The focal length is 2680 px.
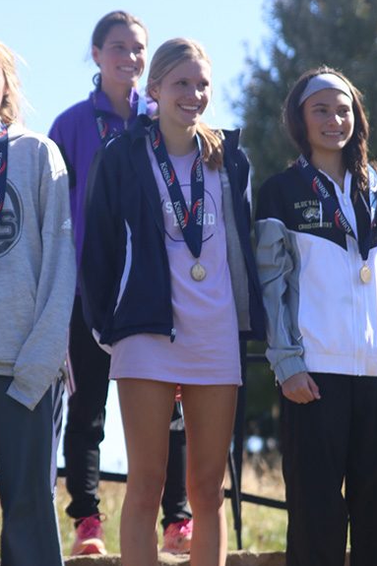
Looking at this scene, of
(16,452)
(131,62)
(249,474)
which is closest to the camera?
(16,452)

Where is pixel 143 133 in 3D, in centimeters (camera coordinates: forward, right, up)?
(938, -16, 52)

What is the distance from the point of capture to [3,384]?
344 inches

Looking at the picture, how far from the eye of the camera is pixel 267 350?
9.06 m

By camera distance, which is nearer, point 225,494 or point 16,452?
point 16,452

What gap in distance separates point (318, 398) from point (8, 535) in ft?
3.79

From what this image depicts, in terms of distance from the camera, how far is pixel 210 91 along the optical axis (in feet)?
30.9

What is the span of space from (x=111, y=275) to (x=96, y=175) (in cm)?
35

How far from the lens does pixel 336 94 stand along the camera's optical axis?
31.8 feet

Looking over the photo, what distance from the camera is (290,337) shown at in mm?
9148

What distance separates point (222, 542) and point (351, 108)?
1816mm

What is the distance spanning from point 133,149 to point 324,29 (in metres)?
35.5

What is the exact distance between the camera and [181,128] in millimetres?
9370

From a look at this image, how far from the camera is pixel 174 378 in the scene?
28.7 feet

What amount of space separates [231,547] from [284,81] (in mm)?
27542

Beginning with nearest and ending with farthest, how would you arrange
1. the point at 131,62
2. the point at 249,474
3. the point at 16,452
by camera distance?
the point at 16,452, the point at 131,62, the point at 249,474

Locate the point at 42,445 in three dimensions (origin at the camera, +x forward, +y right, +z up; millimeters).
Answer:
(8733, -475, -530)

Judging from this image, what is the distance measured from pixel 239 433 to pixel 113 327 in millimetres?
2044

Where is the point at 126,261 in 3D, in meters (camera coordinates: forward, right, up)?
(8.92, -0.21, 0.07)

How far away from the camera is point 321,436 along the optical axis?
9002 millimetres

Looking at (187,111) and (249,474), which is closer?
(187,111)

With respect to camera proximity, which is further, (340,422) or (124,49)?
(124,49)

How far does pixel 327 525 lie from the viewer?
9.04 meters
